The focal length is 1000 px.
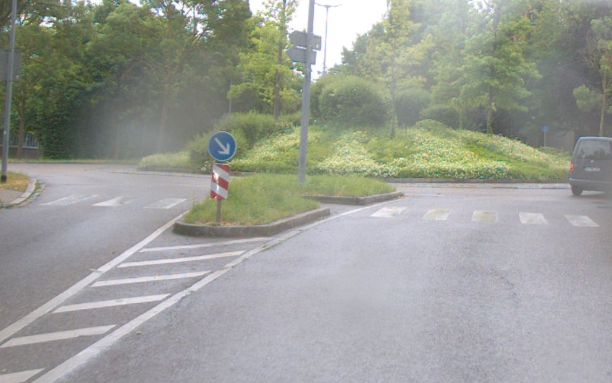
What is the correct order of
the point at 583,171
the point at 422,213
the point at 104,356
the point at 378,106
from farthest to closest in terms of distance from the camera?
the point at 378,106 > the point at 583,171 > the point at 422,213 > the point at 104,356

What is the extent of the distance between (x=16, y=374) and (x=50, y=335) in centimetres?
127

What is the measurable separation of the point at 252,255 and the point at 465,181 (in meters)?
22.6

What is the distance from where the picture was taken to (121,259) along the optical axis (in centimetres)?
1292

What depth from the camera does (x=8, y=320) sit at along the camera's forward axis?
29.5 ft

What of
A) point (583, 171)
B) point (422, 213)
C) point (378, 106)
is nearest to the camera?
point (422, 213)

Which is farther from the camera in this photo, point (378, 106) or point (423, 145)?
point (378, 106)

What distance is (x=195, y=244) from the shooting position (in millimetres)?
15164

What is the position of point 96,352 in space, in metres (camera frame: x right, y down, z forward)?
(-1.53, 1.12, 7.63)

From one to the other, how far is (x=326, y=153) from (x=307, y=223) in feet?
74.8

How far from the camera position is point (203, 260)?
12987 millimetres

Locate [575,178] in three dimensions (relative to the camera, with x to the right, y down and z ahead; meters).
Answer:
(8.36, -0.37, 30.25)

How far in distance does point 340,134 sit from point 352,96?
156 centimetres

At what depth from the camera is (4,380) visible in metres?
6.75

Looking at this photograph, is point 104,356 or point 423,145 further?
point 423,145

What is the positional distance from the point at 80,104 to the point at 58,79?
916 cm

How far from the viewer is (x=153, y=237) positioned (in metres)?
15.2

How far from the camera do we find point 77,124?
65.3 metres

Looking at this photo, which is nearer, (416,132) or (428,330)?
(428,330)

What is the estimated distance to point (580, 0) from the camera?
25.4m

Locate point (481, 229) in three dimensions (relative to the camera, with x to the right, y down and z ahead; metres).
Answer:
(3.19, 0.66, 17.96)

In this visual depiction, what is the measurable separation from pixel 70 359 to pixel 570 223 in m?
14.1

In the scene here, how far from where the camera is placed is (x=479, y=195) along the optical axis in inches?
1170
